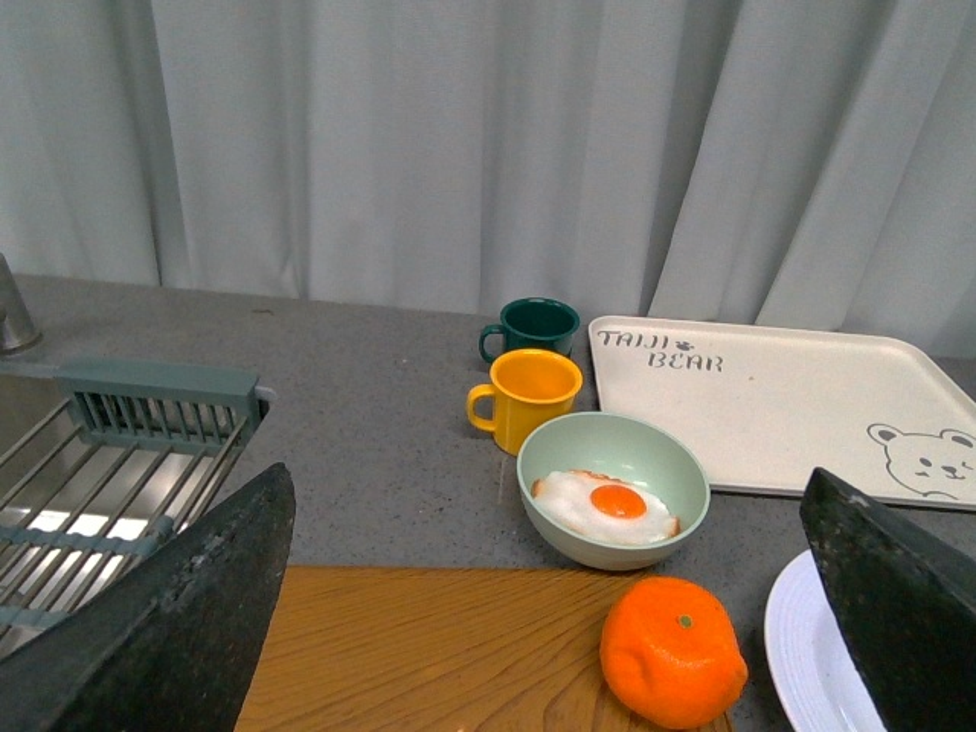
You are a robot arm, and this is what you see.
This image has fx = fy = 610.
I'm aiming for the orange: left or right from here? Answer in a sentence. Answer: It's right for the orange.
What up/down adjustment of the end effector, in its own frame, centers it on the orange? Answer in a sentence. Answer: Shift 20.4 centimeters down to line up.
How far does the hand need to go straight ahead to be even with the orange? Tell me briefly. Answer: Something like 10.7 centimeters.
